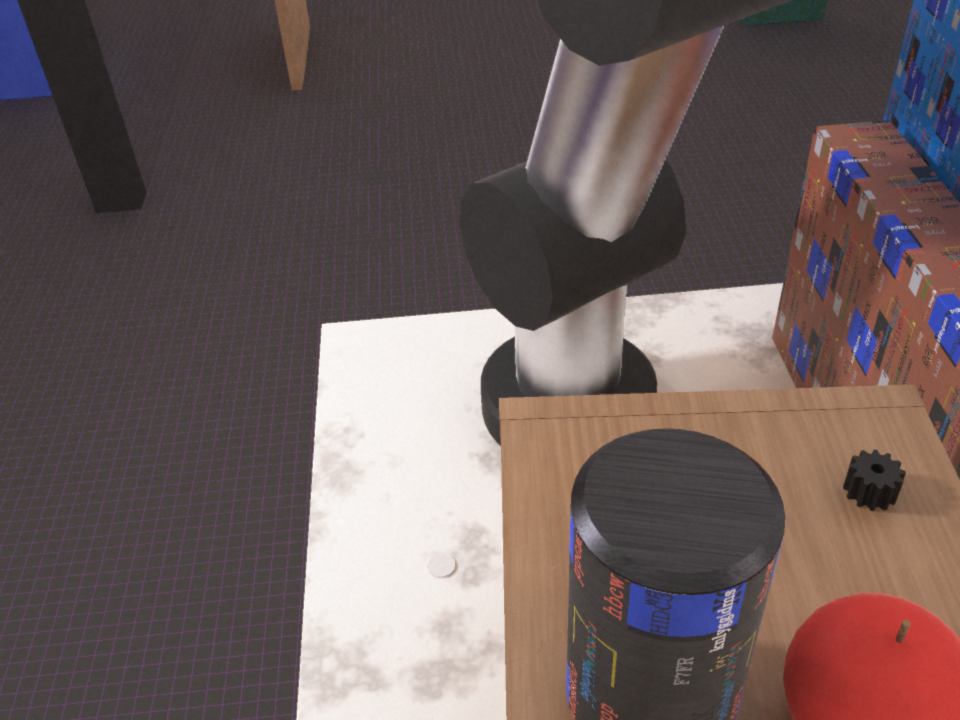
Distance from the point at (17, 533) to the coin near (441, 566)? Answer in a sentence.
The distance from the coin near (441, 566) to the point at (17, 533) is 1.5 metres.
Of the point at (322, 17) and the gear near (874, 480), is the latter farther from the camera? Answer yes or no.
No
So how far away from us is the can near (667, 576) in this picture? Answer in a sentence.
From the look of it, the can near (667, 576) is 0.3 metres from the camera.
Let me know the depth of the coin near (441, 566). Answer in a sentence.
Looking through the camera, the coin near (441, 566) is about 0.7 metres away.
